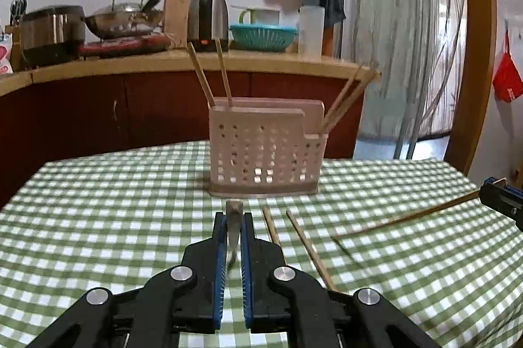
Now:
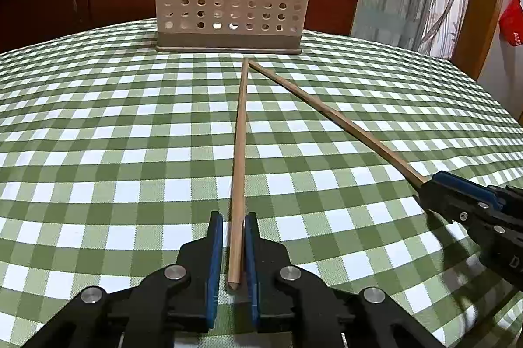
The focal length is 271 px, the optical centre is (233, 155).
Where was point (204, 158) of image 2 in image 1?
hidden
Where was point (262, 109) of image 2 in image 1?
[294, 254]
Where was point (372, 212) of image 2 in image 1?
hidden
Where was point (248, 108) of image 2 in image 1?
[286, 254]
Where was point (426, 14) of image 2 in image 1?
[425, 92]
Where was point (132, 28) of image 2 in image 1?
[180, 161]
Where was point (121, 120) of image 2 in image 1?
hidden
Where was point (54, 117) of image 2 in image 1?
[151, 259]
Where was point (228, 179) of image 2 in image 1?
hidden
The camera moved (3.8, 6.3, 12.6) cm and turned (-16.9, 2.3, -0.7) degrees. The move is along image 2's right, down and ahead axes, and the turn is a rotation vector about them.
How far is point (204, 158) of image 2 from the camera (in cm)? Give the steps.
In image 1: hidden, so can't triangulate
Depth ≈ 16.3 cm
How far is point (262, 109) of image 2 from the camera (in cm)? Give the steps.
In image 1: (294, 254)
Lens distortion: too large to triangulate
Depth ≈ 21.3 cm
